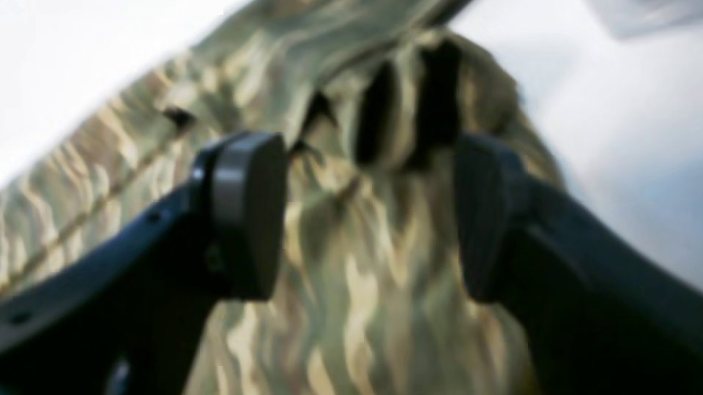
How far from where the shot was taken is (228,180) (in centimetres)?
8.2

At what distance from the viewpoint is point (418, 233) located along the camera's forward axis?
0.20 meters

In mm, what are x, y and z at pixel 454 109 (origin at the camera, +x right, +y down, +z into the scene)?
(45, -39, 174)

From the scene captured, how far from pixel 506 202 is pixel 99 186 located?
14.64 inches

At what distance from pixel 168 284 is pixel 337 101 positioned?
0.15 meters

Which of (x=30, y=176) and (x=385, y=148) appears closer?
(x=385, y=148)

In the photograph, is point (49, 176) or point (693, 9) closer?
point (693, 9)

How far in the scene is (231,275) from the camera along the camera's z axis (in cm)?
9.1

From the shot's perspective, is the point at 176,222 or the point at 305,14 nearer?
the point at 176,222

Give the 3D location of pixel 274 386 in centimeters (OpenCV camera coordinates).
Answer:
(-4.2, 10.3, 22.3)

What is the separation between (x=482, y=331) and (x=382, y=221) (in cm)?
7.0

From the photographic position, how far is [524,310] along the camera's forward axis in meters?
0.08

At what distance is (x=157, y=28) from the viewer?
0.36m

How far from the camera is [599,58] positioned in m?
0.17

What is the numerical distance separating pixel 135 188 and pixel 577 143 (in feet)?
1.04

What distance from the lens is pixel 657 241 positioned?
0.498 feet

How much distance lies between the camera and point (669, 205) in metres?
0.15

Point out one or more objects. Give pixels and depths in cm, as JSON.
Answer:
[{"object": "t-shirt", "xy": [365, 330], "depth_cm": 20.2}, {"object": "table", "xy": [663, 140], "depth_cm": 15.6}]
